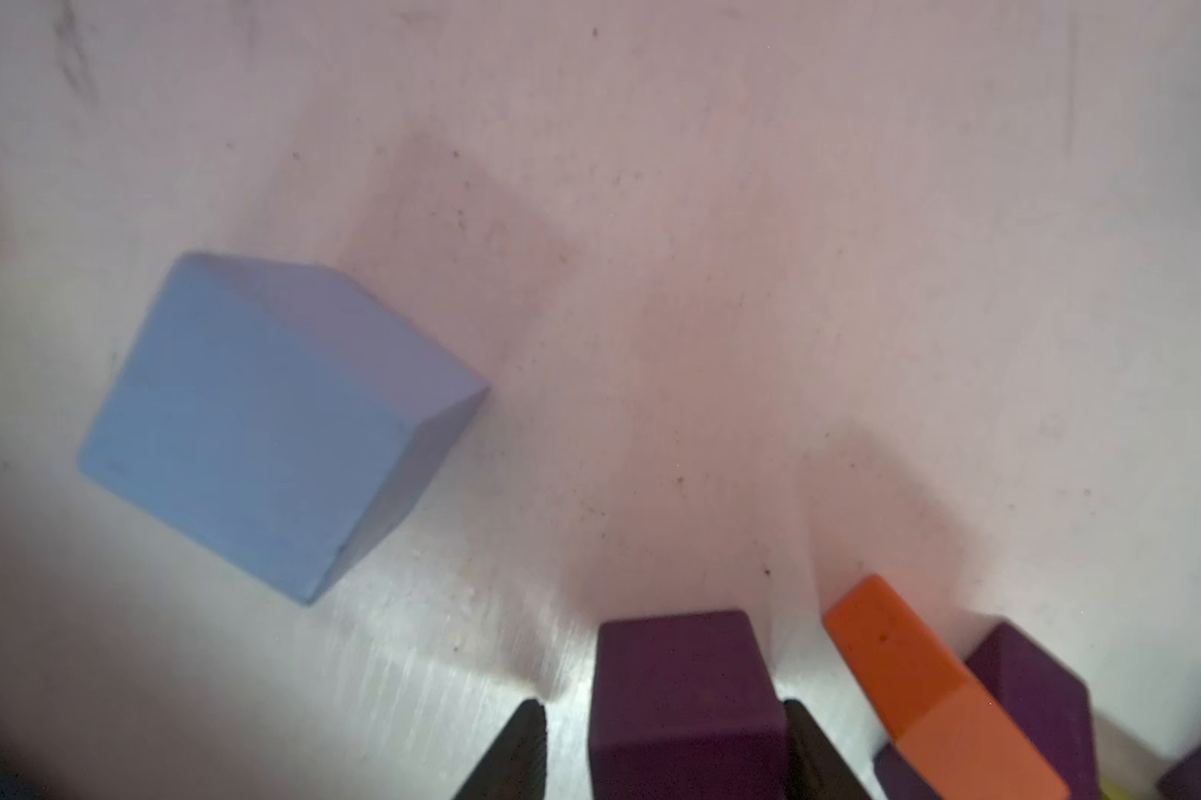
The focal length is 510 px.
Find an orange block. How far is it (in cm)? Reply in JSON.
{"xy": [942, 706], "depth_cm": 7.4}
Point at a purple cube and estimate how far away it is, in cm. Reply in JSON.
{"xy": [685, 754], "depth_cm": 7.5}
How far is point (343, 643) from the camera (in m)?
0.10
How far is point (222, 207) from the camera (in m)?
0.08
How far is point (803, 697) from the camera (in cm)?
10.7
